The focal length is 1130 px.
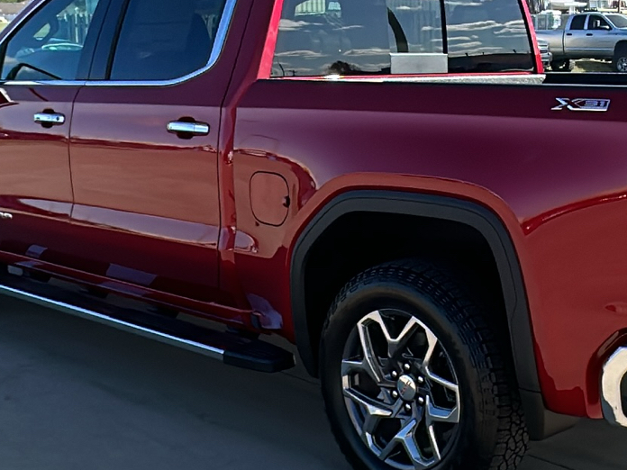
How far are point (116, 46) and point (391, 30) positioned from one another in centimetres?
122

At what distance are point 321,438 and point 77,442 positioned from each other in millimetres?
967

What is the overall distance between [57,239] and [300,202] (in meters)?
1.78

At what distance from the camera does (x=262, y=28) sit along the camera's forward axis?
14.5 ft

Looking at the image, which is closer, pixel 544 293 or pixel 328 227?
pixel 544 293

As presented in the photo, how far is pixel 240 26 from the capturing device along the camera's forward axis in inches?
176

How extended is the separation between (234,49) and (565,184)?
1.69 meters

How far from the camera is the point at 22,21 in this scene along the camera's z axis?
18.6 feet

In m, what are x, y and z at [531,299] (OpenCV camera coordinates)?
(0.67, 0.20, 3.41)

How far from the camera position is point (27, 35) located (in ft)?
18.5

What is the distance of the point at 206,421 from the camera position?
4.78 metres

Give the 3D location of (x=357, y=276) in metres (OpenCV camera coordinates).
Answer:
(0.16, 0.15, 3.97)

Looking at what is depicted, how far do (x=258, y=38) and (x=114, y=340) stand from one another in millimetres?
2237

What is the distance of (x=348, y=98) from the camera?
12.9 feet

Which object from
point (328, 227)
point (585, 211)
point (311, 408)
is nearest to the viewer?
point (585, 211)

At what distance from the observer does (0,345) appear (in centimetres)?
597

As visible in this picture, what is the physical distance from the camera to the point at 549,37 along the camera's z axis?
33.4m

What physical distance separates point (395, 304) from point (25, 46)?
9.13 ft

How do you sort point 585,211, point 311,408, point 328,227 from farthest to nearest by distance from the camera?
point 311,408 > point 328,227 > point 585,211

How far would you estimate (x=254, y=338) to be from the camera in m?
4.58

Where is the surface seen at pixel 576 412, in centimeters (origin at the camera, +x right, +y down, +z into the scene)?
(80, 54, 340)

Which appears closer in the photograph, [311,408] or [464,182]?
[464,182]

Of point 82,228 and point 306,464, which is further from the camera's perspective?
point 82,228
